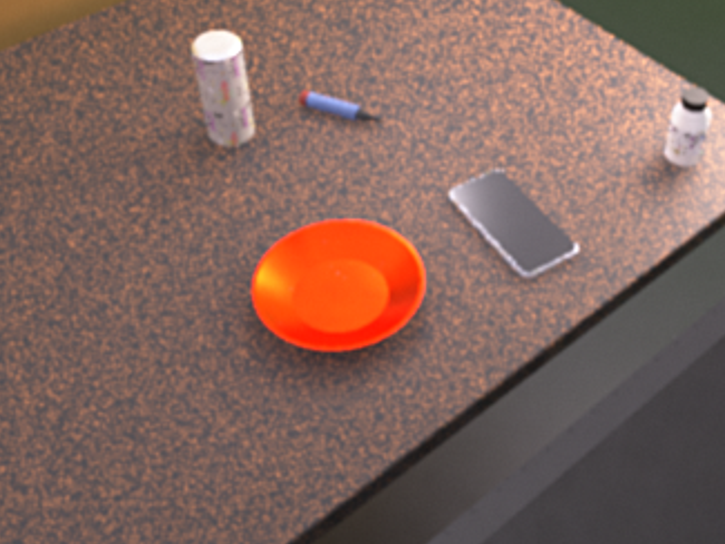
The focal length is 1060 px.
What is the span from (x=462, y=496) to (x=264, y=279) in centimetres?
84.4

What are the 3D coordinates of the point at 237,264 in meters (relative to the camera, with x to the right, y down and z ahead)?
(-0.130, -0.009, 1.140)

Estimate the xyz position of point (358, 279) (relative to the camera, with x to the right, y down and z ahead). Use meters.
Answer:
(-0.004, 0.008, 1.111)

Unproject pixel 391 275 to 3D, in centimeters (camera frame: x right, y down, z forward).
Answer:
(3.0, 0.3, 110.7)

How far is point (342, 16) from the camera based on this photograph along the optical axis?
1430mm

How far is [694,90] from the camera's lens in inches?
45.50

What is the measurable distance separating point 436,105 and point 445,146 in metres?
0.07

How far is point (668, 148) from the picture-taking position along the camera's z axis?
1.21 m

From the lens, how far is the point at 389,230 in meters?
1.13

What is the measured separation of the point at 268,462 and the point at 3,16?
2.488 ft

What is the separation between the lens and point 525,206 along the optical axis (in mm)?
1162

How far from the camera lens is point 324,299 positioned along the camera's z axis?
1.10m

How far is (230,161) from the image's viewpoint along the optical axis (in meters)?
1.25

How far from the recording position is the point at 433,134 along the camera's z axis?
1.26 meters

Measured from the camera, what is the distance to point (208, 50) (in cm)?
117.0
